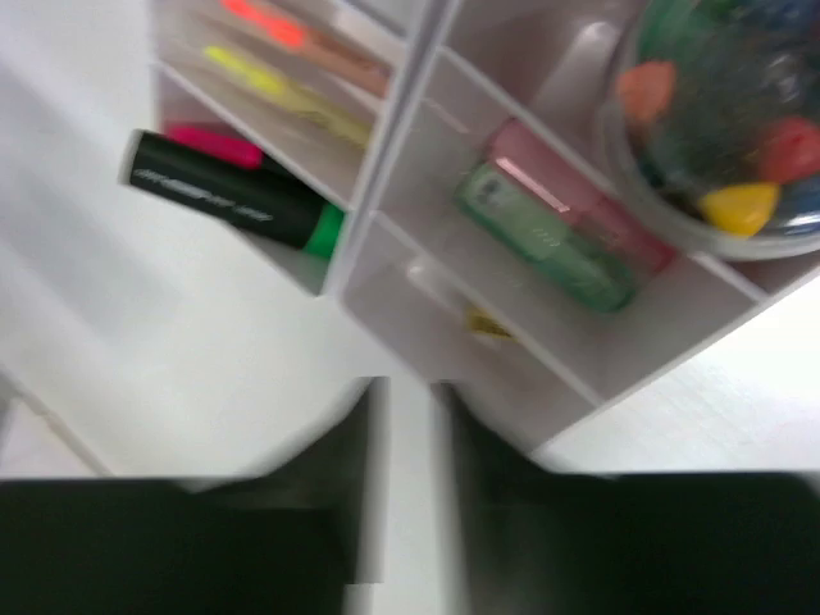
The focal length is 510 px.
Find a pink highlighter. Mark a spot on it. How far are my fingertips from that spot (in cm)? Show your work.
Where the fingertips would meet: at (409, 387), depth ~ 14.9 cm
Pink highlighter: at (519, 154), depth ~ 20.6 cm
Forward = object depth - fingertip depth = 20.6 - 14.9 = 5.7 cm
Right of the fingertips ~ 4.4 cm
Down from the fingertips ~ -8.7 cm
Total distance = sqrt(forward**2 + right**2 + down**2) = sqrt(5.7**2 + 4.4**2 + (-8.7)**2) = 11.3 cm
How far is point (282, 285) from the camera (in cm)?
29.0
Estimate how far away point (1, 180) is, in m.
0.35
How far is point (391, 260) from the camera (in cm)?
21.9
